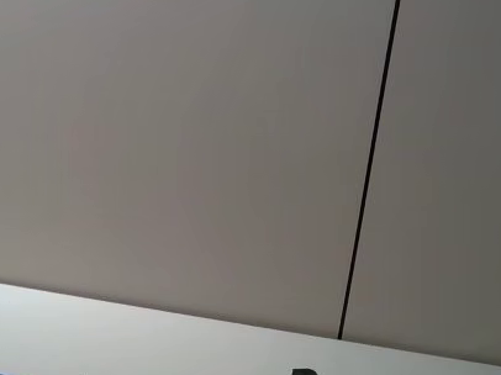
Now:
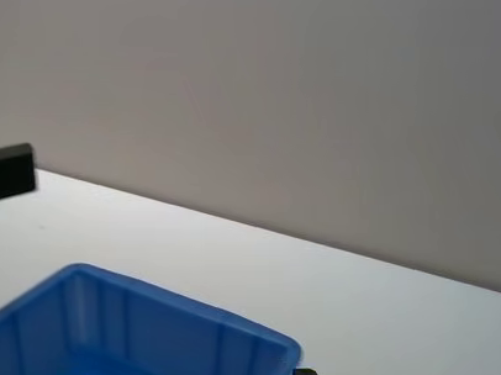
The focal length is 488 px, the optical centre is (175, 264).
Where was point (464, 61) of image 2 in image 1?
[239, 154]
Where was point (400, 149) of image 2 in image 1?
[208, 225]
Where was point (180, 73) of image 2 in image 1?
[20, 173]
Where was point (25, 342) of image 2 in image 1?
out of view
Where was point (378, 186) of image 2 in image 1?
[197, 256]
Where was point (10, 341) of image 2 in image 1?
out of view
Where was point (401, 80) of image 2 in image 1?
[197, 170]
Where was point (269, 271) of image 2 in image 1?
[112, 341]
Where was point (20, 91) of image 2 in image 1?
out of view
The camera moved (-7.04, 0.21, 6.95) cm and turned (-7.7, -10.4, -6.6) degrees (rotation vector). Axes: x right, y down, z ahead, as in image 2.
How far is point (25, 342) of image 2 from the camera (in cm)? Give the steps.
Match in image 1: out of view, so can't triangulate
Depth ≈ 32.4 cm
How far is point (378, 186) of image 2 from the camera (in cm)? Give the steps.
Match in image 1: (197, 256)
Lens distortion: small
With the camera's turn undone = (197, 256) rotated by (7.7, 10.4, 6.6) degrees = (293, 197)
Disparity in x = 293 - 378 = -85 px
Pixels from centre = 293 - 175 = 118 px
Depth = (focal length × move right - pixels from centre × move ahead) / disparity = (488 × (-7.04) - 118 × 6.95) / (-85) = (-3435.52 - 820.1) / (-85) = -4255.62 / (-85) = 50.1 cm
